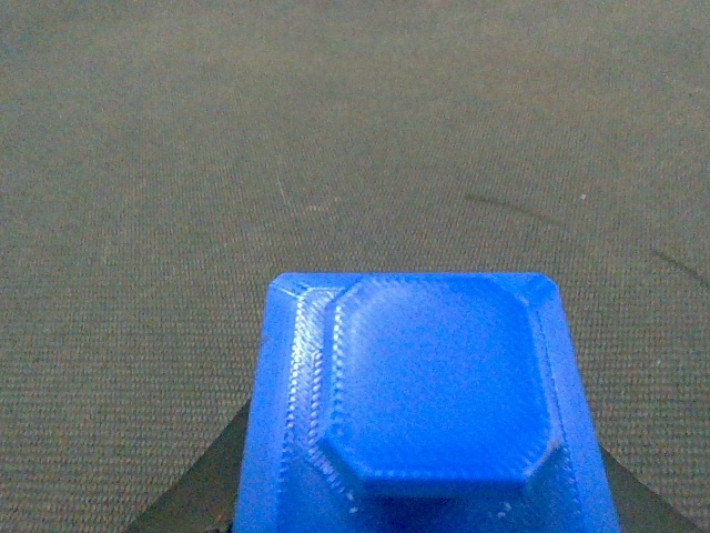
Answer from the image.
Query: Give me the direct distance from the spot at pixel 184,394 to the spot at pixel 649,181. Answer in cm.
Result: approximately 19.5cm
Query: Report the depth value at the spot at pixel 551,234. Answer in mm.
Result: approximately 170mm
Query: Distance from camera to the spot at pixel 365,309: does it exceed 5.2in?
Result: nope
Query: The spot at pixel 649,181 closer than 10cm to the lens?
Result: nope
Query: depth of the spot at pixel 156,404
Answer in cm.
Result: approximately 13.9cm
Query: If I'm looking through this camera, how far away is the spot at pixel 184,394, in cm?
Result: approximately 14.1cm
